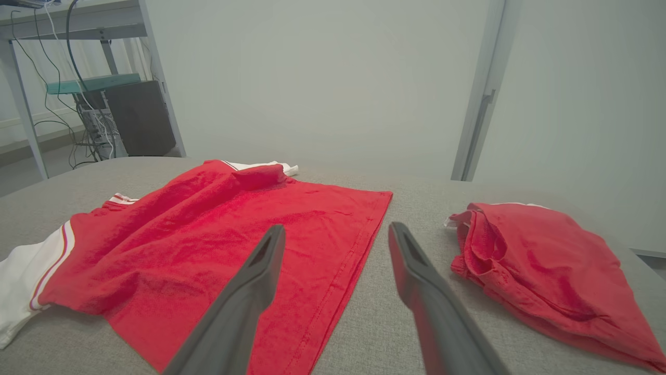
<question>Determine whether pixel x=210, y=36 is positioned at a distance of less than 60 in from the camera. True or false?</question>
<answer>True.</answer>
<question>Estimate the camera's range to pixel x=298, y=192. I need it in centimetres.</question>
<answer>Somewhere near 40.1 cm.</answer>
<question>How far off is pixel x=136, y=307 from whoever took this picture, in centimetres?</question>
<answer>22.7 cm or so.</answer>
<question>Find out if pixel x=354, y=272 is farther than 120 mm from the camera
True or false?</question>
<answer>True.</answer>
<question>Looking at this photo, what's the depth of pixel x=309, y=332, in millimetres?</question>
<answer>That's 208 mm.</answer>
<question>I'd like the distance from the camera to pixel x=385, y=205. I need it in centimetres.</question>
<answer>I'd say 36.2 cm.</answer>
